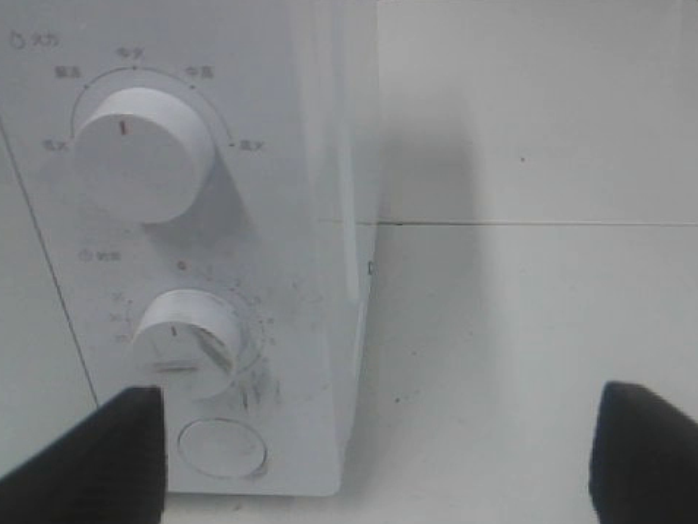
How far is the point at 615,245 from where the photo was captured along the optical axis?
1.641 feet

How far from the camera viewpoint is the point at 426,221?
0.535 meters

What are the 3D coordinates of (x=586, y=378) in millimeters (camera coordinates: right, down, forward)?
(129, 63, 395)

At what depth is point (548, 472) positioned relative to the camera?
34.3 cm

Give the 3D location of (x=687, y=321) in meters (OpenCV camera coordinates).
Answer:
(0.202, 0.035, 0.432)

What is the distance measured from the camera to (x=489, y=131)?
662 mm

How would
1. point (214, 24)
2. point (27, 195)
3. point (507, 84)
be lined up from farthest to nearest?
point (507, 84)
point (27, 195)
point (214, 24)

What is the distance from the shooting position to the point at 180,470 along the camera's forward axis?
313 mm

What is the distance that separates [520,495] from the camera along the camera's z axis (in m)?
0.333

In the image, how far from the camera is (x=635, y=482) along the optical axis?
0.340 feet

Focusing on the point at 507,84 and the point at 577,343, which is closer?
the point at 577,343

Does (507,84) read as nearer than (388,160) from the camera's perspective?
No

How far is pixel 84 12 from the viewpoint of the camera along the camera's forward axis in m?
0.205

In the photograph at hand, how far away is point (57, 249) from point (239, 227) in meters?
0.064

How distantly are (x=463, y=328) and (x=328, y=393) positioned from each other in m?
0.171

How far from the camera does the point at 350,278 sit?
0.331 metres

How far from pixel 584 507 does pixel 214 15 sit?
26.0 cm

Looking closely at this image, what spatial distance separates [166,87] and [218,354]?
0.297ft

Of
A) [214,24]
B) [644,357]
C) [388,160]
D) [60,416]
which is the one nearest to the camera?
[214,24]

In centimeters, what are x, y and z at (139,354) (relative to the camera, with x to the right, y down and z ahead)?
(-7.1, 3.2, 25.3)

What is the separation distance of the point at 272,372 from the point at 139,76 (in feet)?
0.386

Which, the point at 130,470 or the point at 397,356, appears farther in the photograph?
the point at 397,356

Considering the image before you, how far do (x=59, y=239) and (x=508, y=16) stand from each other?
2.715 ft
